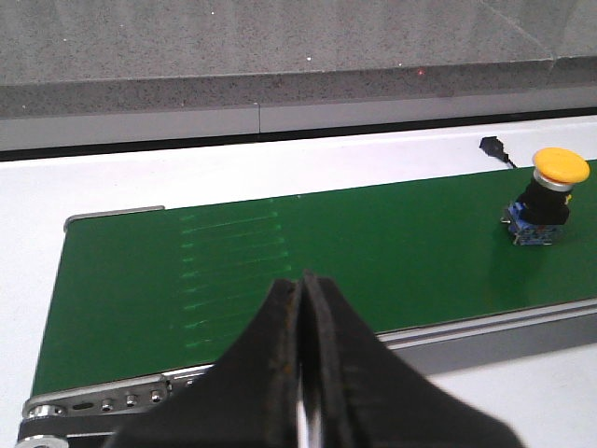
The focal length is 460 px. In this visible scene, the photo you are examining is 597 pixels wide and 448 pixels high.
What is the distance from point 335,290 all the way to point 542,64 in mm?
589

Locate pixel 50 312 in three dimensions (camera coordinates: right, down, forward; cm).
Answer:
(-17.0, 7.4, 31.6)

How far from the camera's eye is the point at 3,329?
37.8 cm

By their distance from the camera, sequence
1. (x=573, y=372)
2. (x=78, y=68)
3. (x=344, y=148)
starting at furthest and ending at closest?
(x=344, y=148) → (x=78, y=68) → (x=573, y=372)

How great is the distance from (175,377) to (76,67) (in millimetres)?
385

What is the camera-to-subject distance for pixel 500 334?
1.134 ft

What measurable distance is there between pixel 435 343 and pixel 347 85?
1.069ft

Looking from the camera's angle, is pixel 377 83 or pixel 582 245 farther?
pixel 377 83

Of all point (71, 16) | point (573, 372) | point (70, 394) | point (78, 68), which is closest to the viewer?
point (70, 394)

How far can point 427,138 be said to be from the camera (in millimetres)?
603

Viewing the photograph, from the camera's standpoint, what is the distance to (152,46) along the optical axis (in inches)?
22.07

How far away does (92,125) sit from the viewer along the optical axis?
0.538 metres

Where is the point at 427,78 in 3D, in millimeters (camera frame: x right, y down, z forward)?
(156, -151, 559)

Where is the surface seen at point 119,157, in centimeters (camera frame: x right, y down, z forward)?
(-21.6, -5.5, 55.5)

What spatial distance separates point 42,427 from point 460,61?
1.779 ft

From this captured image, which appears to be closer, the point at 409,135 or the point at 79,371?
the point at 79,371

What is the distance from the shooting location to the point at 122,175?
1.731ft

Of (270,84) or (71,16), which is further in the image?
(71,16)

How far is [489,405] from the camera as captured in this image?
342mm

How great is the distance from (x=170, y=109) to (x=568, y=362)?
46.6cm

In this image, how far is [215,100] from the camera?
53.4cm

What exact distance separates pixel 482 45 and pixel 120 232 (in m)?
0.495

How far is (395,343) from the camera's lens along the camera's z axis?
31.7cm
